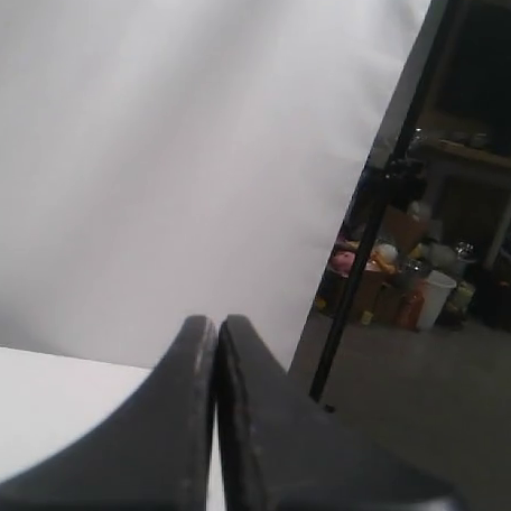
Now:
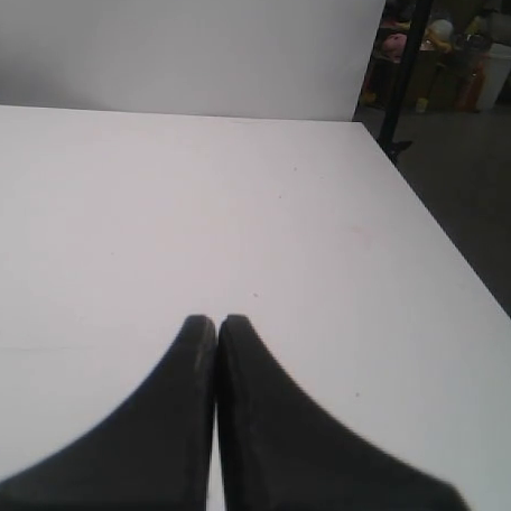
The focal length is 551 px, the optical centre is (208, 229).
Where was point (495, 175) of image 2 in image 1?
[432, 400]
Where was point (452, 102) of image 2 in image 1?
[395, 318]
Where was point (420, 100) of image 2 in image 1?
[366, 313]
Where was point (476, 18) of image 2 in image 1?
[419, 245]
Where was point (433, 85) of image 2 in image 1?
[378, 301]
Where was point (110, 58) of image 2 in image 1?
[78, 315]
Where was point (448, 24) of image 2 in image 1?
[393, 248]
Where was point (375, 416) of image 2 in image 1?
out of view
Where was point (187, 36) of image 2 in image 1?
[147, 306]
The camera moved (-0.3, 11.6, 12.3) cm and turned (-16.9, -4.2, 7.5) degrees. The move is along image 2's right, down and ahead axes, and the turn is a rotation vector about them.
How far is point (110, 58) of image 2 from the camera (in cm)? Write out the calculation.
Same point in image 1: (78, 315)
Lens distortion: small
With the camera's turn undone = (78, 315) rotated by (16.9, 4.2, -7.5) degrees = (122, 165)
Parallax in y = 165 - 58 = 107 px
Pixels from centre = 165 - 229 = -64 px
Depth = (focal length · move down - pixels from centre · move ahead) / parallax = (551 · 11.6 - (-64) · 12.3) / 107 = (6391.6 - (-787.2)) / 107 = 7178.8 / 107 = 67.1 cm
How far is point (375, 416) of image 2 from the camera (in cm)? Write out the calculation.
Same point in image 1: out of view, so can't triangulate
Depth ≈ 33.5 cm
